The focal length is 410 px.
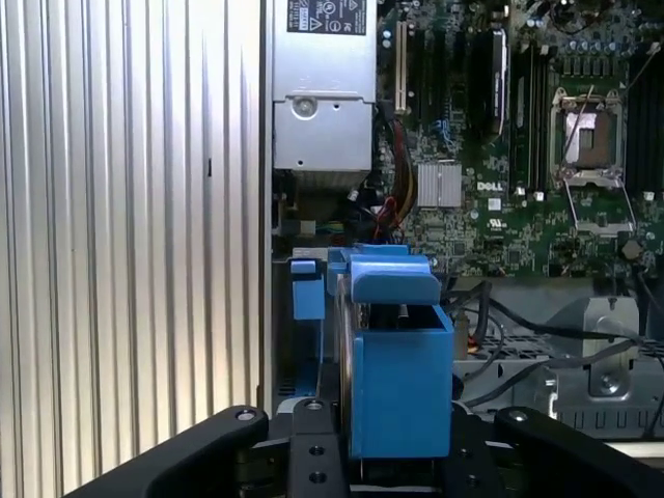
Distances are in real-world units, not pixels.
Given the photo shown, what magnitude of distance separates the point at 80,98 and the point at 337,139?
312mm

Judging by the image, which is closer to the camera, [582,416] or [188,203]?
[582,416]

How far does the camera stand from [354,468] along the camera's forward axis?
0.315 feet

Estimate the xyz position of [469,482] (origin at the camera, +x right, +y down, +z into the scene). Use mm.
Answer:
(28, 47, 83)

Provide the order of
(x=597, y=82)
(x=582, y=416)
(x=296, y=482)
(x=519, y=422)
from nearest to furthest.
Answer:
(x=296, y=482)
(x=519, y=422)
(x=582, y=416)
(x=597, y=82)

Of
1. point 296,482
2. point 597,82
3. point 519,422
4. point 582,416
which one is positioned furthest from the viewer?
point 597,82

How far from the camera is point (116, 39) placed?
0.414 m

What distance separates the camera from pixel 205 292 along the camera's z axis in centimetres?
42.9

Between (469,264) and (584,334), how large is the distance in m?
0.120

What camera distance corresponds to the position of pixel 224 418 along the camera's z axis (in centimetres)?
10.4

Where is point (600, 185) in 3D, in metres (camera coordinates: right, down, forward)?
(0.273, -0.070, 0.412)

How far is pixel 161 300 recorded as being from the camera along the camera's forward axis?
42.6 cm

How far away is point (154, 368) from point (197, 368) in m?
0.045

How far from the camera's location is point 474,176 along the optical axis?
0.415 meters

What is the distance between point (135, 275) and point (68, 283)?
0.223 feet

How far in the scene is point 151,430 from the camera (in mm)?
427

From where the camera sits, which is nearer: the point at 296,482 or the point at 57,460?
the point at 296,482

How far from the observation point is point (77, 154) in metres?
0.415

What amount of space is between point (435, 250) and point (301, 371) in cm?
17.9

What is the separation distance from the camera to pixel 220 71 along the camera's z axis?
42.5 centimetres

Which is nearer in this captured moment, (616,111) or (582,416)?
(582,416)

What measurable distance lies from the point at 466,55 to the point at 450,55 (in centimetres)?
1.6

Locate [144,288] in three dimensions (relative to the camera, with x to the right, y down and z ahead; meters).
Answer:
(-0.193, 0.036, 0.424)
